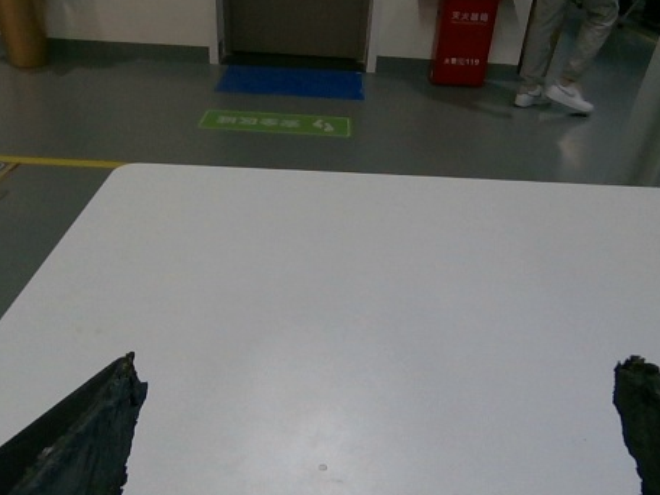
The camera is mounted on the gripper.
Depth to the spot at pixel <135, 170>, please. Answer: Approximately 71.7 cm
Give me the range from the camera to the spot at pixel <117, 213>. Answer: Approximately 61.4 cm
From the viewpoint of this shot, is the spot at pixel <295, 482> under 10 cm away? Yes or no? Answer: No
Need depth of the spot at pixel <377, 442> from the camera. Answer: Approximately 35.5 cm
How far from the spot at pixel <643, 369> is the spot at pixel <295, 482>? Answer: Approximately 26.3 cm
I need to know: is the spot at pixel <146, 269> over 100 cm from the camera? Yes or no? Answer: No
